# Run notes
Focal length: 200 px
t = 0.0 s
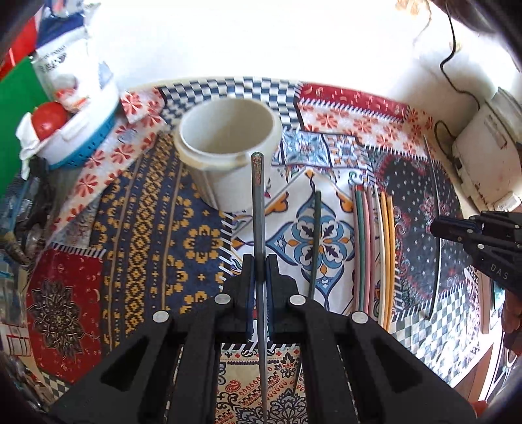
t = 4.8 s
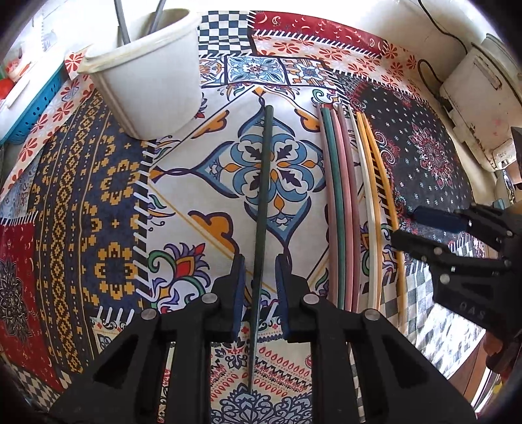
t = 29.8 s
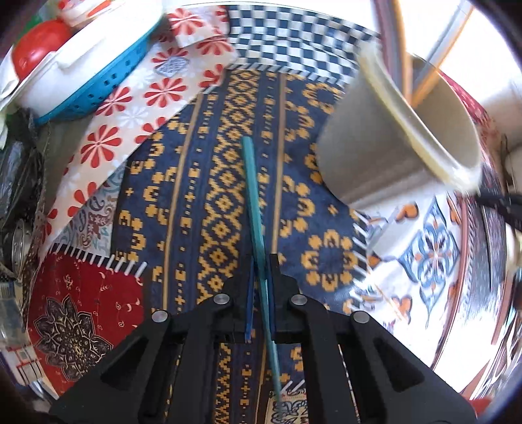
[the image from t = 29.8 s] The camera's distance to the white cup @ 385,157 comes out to 7.4 centimetres.
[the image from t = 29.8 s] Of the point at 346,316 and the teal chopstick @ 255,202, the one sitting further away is the teal chopstick @ 255,202.
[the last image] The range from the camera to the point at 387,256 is 13.6 centimetres.
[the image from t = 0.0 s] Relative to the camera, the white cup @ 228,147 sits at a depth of 19.3 centimetres.
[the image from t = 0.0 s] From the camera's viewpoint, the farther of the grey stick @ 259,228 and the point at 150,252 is the point at 150,252.
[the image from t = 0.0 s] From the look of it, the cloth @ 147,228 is 20.5 centimetres from the camera.
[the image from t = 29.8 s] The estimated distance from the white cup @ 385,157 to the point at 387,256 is 9.9 centimetres.
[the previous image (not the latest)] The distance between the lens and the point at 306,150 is 16.3 centimetres.
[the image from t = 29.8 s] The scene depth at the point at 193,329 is 6.0 centimetres.
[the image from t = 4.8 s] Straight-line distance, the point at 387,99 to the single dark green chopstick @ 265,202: 24.9 centimetres.
